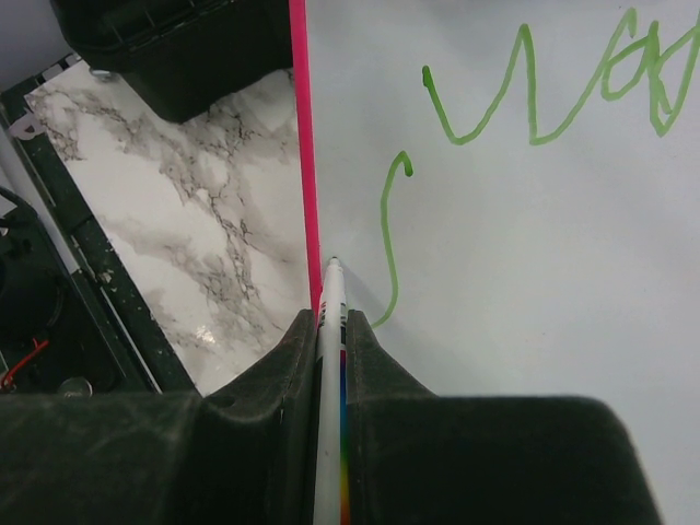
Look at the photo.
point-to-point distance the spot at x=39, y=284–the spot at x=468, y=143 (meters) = 0.345
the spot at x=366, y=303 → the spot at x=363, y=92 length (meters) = 0.091
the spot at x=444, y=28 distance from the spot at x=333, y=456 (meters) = 0.134
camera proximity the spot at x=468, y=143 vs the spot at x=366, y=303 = spot at x=468, y=143
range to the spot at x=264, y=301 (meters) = 0.339
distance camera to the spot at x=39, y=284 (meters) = 0.335
